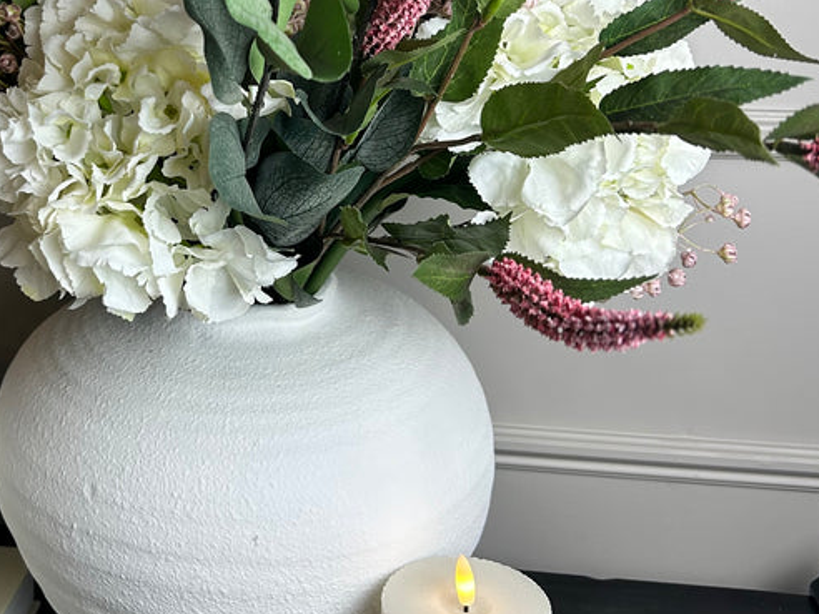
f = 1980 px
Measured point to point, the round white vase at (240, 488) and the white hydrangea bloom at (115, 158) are 16.6 cm apart.
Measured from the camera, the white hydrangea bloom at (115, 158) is 87.6 cm away.
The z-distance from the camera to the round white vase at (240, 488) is 91.2 cm.
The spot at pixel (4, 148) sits 88.5 cm from the camera.
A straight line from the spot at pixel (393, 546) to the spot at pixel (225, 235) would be 17.7 cm long.
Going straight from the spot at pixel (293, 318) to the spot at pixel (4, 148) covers 17.8 cm.
